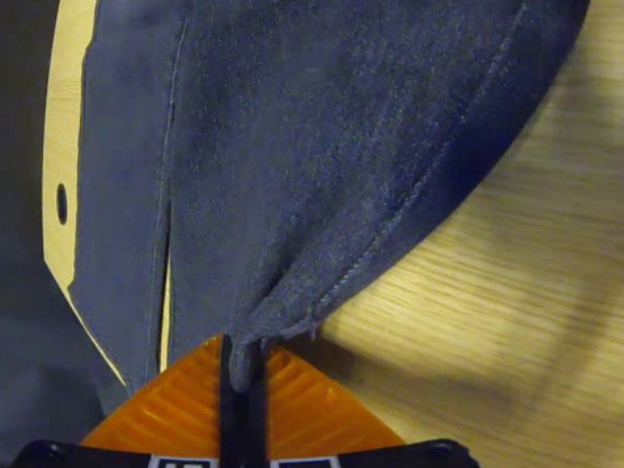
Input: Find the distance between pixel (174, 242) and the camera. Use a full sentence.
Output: Looking through the camera, pixel (174, 242) is about 18.6 cm away.
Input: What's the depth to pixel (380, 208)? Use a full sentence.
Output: Relative to the camera, pixel (380, 208) sits at a depth of 10.6 cm.
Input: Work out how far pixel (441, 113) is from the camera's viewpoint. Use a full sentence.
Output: The estimated depth of pixel (441, 113) from the camera is 8.8 cm.
